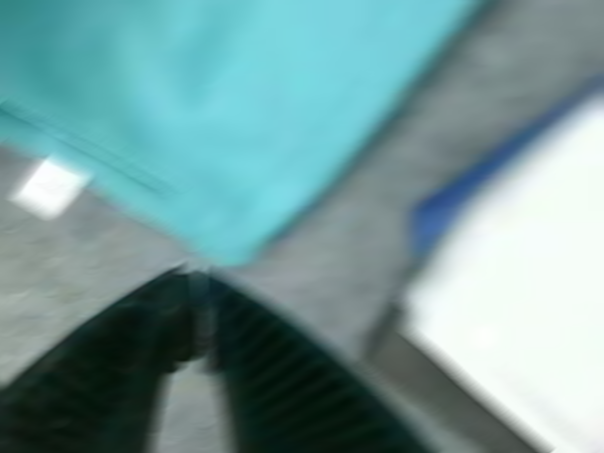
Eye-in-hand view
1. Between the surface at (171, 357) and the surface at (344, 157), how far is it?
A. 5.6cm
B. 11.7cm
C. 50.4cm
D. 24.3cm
B
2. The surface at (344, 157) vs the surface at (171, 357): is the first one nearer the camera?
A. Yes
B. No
B
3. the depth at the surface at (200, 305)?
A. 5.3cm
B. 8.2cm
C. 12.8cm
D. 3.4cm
C
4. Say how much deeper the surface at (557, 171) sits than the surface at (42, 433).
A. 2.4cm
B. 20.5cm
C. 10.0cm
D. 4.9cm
C
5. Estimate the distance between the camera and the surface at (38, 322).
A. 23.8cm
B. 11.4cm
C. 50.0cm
A
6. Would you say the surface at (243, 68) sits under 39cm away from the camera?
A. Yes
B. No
A
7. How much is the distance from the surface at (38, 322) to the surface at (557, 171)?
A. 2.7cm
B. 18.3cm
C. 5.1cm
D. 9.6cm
B
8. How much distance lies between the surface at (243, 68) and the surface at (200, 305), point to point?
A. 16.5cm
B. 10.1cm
B
